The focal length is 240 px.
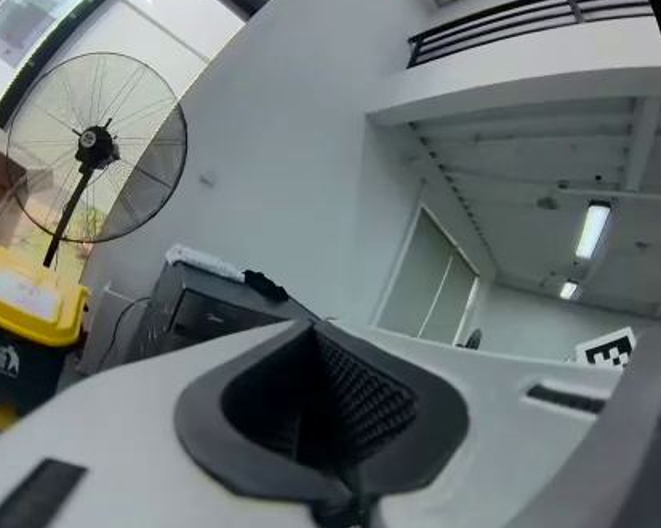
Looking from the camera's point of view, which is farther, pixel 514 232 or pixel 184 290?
pixel 514 232

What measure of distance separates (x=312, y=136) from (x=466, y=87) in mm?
1069

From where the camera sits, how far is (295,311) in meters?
0.952

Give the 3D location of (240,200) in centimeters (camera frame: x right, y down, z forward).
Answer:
(-53.2, -36.1, 132.6)

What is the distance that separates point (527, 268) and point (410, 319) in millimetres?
2845

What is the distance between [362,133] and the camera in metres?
1.775

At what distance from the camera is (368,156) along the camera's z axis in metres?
1.887

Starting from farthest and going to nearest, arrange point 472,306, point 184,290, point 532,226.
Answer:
1. point 472,306
2. point 532,226
3. point 184,290

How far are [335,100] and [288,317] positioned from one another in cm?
157.1

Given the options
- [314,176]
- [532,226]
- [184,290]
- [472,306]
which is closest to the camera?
[184,290]

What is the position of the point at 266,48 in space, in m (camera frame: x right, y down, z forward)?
(-0.392, -1.324, 1.079)

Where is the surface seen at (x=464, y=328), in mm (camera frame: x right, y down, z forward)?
(2919, 1513, 5082)

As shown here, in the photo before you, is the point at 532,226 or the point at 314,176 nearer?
the point at 314,176

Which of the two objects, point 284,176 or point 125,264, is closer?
point 125,264

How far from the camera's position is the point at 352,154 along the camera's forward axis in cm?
177.1

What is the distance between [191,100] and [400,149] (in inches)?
74.92

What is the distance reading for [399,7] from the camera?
1625mm

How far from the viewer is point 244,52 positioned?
1010mm

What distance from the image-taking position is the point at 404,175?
7.461 feet

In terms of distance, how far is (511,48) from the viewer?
90.4 centimetres

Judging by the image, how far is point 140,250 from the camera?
41.49 inches

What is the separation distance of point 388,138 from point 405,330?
2607 millimetres

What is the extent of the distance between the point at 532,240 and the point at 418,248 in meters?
1.883
